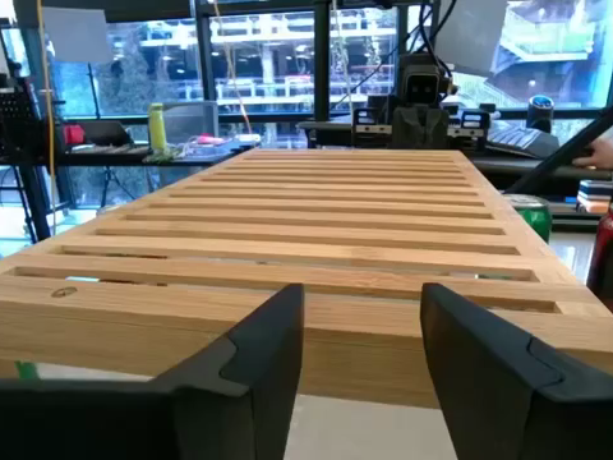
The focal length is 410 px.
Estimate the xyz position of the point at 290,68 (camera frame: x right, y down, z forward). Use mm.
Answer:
(-127, -1295, 3319)

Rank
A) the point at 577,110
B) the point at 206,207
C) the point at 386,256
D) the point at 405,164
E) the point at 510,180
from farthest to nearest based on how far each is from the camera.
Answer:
the point at 577,110, the point at 510,180, the point at 405,164, the point at 206,207, the point at 386,256

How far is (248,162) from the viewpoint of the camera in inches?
15.85

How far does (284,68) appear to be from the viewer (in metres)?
3.32

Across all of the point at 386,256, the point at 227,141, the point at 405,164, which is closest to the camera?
the point at 386,256

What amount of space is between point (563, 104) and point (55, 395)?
3911 mm

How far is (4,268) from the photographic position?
0.595 ft

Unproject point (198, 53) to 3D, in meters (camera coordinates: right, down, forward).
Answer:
(-0.863, -1.417, 3.321)

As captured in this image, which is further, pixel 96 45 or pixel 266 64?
pixel 266 64

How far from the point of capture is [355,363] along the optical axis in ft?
0.38

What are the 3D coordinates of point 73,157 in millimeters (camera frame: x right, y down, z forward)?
(-1199, -371, 2136)

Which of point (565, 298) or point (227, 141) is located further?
point (227, 141)

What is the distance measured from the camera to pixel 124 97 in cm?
347.0

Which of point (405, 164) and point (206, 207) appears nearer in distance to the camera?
point (206, 207)

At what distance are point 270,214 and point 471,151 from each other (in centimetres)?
96.7

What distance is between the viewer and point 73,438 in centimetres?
3.8

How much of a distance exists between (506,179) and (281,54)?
107.80 inches

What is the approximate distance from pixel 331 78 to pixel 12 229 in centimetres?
322.8

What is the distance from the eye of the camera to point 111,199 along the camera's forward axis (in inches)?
137.20

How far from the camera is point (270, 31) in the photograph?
326.1 centimetres

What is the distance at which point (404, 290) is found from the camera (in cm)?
13.7

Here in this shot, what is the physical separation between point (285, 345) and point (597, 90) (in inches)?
155.75

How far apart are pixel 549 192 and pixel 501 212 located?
0.83 meters
